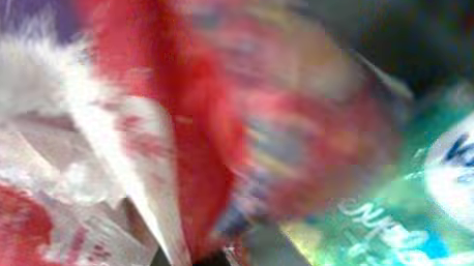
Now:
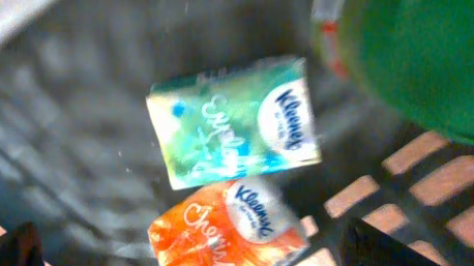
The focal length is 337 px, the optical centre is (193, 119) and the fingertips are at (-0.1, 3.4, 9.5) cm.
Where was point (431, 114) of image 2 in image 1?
out of view
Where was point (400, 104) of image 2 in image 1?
out of view
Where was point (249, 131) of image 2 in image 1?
[426, 219]
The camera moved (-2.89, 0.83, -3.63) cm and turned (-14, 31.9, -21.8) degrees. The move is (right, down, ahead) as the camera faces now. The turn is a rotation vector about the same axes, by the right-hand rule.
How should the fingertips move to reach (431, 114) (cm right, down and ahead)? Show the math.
Same point in image 1: out of view, so can't triangulate
Depth ≈ 9.5 cm
Right of the camera = (x - centre x) × depth / focal length = (431 - 193) × 9.5 / 337 = 6.7 cm
Down from the camera = (y - centre y) × depth / focal length = (114 - 119) × 9.5 / 337 = -0.1 cm
Offset = (right, down, depth) - fingertips = (6.7, -0.1, 9.5) - (-0.1, 3.4, 9.5) = (6.8, -3.5, 0.0) cm
Between the fingers? no
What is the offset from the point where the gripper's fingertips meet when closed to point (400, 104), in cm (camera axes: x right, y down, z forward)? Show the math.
Same point in image 1: out of view, so can't triangulate
Depth ≈ 10.0 cm
Right of the camera = (x - centre x) × depth / focal length = (400 - 193) × 10.0 / 337 = 6.1 cm
Down from the camera = (y - centre y) × depth / focal length = (104 - 119) × 10.0 / 337 = -0.4 cm
Offset = (right, down, depth) - fingertips = (6.1, -0.4, 10.0) - (-0.1, 3.4, 9.5) = (6.2, -3.8, 0.5) cm
Between the fingers? no
